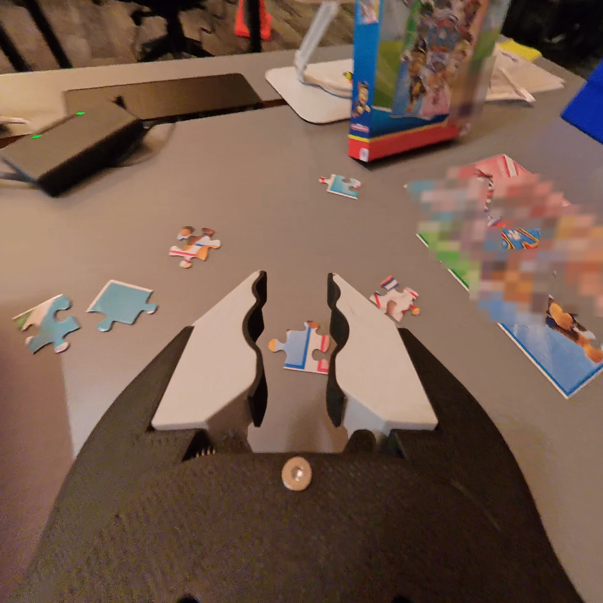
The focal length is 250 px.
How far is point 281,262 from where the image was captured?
248mm

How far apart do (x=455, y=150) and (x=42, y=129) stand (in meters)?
0.505

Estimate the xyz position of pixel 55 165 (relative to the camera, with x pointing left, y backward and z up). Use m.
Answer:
(0.241, -0.248, 0.133)

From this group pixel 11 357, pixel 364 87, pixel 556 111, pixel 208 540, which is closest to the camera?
pixel 208 540

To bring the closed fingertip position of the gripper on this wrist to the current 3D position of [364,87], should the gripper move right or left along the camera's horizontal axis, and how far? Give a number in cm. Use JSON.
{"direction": "right", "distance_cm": 6.8}

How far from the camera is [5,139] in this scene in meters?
0.294

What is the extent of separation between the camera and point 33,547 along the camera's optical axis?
141 millimetres

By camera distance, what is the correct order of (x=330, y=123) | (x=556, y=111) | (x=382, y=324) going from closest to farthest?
1. (x=382, y=324)
2. (x=330, y=123)
3. (x=556, y=111)

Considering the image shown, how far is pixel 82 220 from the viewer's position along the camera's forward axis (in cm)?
24.9

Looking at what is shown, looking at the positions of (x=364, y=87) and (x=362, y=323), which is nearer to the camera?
(x=362, y=323)

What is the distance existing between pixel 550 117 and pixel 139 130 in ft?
2.133

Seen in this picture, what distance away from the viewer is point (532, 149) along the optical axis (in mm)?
386

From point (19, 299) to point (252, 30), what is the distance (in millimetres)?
2020

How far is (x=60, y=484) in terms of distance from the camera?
15.4 centimetres

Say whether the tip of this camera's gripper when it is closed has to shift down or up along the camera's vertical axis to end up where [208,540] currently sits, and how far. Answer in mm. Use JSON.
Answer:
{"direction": "down", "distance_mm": 54}

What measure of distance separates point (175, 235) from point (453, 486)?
0.898 ft

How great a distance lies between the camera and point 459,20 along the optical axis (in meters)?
0.265

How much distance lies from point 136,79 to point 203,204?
0.289 m

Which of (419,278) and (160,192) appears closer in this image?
(419,278)

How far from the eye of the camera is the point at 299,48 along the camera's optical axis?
2.160m

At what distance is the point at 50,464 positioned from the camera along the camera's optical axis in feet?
0.519

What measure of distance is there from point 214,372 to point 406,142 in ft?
1.213

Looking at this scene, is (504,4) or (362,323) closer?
(362,323)

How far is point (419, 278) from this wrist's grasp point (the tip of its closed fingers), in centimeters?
15.5

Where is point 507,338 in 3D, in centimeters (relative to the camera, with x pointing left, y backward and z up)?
(-18.7, -22.9, -3.4)

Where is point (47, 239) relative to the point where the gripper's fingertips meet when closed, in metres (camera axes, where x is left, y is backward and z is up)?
(0.236, -0.082, 0.043)

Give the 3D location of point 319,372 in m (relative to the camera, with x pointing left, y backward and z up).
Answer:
(-0.014, -0.201, -0.056)
